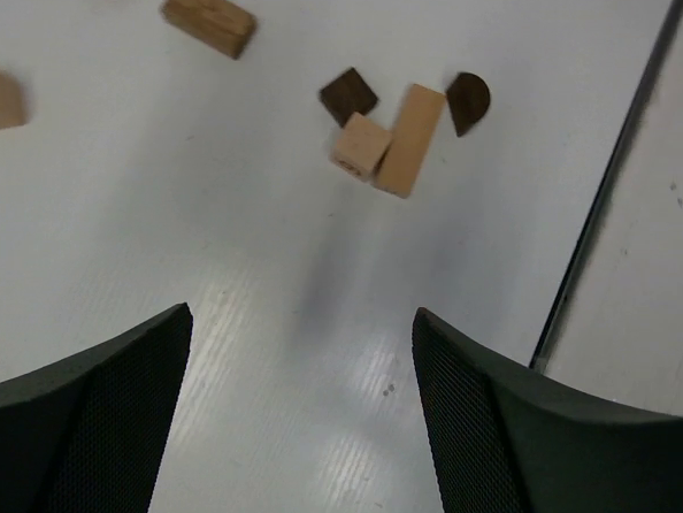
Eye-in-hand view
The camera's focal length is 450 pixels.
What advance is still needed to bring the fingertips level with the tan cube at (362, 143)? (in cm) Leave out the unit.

16.0

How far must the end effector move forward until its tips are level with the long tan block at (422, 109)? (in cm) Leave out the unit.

19.2

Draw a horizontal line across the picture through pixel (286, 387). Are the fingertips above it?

yes

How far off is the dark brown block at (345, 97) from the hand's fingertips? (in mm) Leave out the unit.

203

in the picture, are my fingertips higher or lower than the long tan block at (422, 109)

lower

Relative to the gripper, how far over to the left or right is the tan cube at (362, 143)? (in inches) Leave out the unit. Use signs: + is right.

1.3

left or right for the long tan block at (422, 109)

right

